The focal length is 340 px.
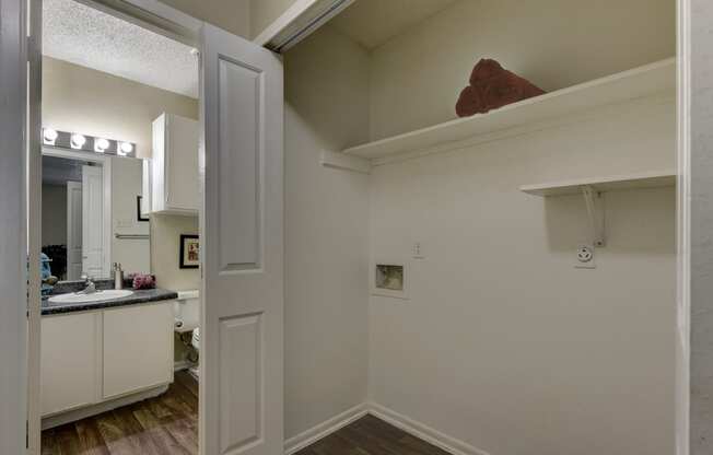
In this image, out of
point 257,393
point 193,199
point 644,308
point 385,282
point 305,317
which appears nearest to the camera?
point 644,308

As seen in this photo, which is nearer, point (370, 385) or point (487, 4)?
point (487, 4)

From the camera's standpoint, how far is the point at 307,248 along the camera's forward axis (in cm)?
219

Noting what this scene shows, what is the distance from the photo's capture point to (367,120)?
103 inches

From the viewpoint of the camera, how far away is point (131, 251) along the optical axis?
3090 millimetres

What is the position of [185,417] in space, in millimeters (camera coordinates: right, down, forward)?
(-1258, 1395, 2484)

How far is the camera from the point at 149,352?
8.79 feet

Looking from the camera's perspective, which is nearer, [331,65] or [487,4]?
[487,4]

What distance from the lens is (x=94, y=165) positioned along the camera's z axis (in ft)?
9.77

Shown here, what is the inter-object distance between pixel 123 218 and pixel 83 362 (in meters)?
1.27

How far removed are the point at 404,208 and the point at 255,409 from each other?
4.96 feet

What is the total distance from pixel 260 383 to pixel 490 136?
184 centimetres

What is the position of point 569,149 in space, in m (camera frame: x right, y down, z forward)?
(1.05, -0.39, 1.67)

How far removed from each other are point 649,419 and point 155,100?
422 centimetres

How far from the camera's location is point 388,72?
2.53 metres

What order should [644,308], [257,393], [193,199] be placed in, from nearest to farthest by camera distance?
[644,308]
[257,393]
[193,199]

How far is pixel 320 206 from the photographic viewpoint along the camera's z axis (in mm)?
2264

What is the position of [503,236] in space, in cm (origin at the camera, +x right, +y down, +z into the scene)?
(82, 5, 189)

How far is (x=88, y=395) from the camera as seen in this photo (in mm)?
2385

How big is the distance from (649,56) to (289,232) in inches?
77.4

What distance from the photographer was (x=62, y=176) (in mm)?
2850

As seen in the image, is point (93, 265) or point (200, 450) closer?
point (200, 450)

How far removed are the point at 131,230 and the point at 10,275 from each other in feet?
8.91
